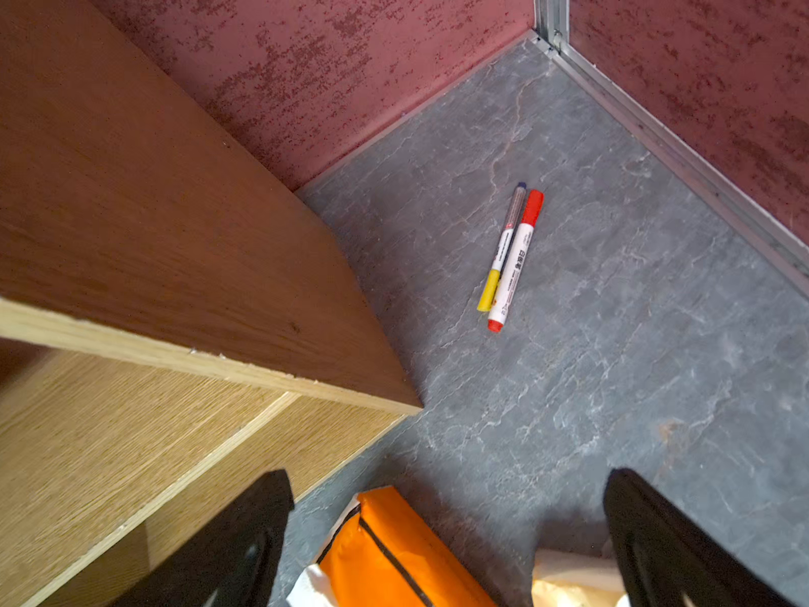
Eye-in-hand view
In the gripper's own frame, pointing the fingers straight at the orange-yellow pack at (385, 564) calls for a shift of 4.0 cm to the left and 17.1 cm down.
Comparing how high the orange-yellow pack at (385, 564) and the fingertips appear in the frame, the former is lower.
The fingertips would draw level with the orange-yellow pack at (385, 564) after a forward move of 7.1 cm.
